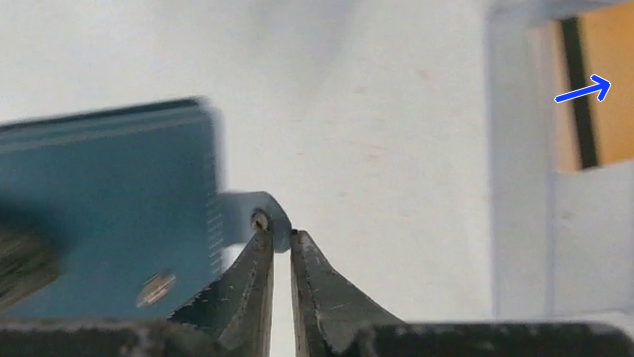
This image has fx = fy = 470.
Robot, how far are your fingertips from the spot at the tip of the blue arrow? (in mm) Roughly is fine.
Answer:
Something like 220 millimeters.
